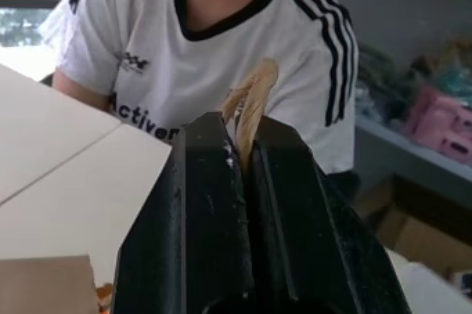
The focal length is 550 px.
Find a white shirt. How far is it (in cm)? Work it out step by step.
Pixel: (121, 36)
Endpoints: (55, 8), (356, 67)
Apparent span = √((356 − 55)² + (67 − 8)²) = 307 px
True span ≈ 45.9 cm
Depth = focal length × true span ÷ apparent span = 550 × 45.9 ÷ 307 = 82.2 cm
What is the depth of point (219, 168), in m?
0.073
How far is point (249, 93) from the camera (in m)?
0.093
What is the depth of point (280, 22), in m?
0.747
